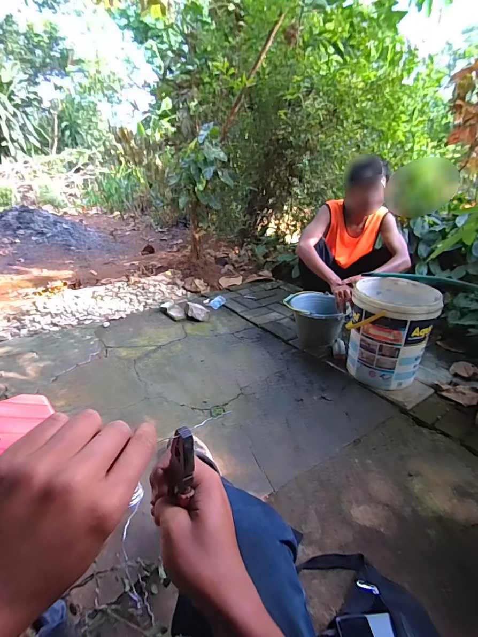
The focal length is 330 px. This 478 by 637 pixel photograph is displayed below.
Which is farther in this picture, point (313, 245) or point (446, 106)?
point (446, 106)

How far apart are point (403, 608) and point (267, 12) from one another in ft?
9.773

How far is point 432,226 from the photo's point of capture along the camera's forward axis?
6.815 feet

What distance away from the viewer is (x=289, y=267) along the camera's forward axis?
255.1cm

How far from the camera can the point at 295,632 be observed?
0.322 metres

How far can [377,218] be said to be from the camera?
1.678 metres

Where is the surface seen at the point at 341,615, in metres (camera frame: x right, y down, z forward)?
(0.186, 0.537, 0.594)

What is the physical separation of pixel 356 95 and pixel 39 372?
2.529 meters

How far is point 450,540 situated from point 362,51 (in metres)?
2.496

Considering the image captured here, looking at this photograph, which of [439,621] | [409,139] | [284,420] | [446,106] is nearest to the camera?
[439,621]

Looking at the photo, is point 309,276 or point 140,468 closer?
point 140,468

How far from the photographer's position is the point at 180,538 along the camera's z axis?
27.0 cm

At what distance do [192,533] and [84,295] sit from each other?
2130mm

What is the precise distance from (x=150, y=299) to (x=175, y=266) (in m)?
0.791

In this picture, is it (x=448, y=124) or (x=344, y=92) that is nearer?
(x=448, y=124)

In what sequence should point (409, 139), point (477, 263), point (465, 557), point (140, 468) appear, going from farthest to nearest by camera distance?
point (409, 139) → point (477, 263) → point (465, 557) → point (140, 468)

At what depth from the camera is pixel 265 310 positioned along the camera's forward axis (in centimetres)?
203.5

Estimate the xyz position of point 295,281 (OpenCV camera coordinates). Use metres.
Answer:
(0.420, -0.277, 2.449)

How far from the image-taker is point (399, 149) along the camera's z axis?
2296mm

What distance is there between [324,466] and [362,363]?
1.662 feet

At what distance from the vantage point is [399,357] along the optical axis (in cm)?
125.1

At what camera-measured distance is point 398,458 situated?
1.018m

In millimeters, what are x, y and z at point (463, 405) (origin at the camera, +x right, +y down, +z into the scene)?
(856, 332, 1256)
